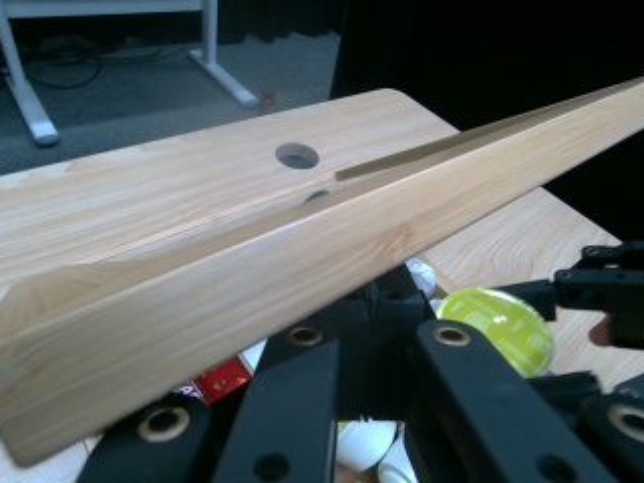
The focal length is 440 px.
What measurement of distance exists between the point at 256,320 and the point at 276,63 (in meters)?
2.344

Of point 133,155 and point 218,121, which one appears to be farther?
point 218,121

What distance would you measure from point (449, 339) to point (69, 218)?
374mm

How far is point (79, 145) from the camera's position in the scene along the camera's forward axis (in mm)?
1482

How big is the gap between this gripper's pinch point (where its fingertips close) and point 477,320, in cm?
11.6

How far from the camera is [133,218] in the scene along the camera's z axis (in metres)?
0.377

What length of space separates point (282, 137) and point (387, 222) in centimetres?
45.4

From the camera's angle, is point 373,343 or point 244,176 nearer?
point 373,343

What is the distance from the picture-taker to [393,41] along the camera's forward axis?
119.1 centimetres

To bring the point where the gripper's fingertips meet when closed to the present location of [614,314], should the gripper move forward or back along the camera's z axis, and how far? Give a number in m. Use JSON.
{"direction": "forward", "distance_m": 0.106}

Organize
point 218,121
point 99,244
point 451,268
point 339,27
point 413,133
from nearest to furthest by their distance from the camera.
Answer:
point 99,244 < point 451,268 < point 413,133 < point 218,121 < point 339,27

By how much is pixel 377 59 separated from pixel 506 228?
94.0cm

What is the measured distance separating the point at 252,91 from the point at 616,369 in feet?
6.114

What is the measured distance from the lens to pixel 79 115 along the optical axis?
159.8 centimetres

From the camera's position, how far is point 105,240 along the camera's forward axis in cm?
35.3

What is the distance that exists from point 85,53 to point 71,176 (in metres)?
1.926

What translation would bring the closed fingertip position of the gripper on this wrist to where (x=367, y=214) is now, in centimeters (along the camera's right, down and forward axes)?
(0.2, -1.2, -4.0)

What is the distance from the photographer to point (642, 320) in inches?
8.48

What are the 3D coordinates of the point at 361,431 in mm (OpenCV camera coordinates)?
(21, 103, 236)

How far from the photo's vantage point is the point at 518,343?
0.643ft

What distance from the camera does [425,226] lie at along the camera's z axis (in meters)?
0.082

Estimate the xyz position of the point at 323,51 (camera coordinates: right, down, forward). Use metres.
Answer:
(0.004, -1.055, 2.420)

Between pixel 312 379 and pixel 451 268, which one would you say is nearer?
pixel 312 379

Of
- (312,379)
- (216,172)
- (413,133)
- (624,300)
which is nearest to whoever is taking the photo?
(312,379)

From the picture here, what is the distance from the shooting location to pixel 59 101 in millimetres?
1641

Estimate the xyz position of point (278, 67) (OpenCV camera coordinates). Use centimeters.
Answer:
(-21.9, -87.6, 218.8)

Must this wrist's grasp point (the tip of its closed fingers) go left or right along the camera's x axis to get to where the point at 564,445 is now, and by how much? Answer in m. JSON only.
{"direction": "right", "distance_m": 0.021}
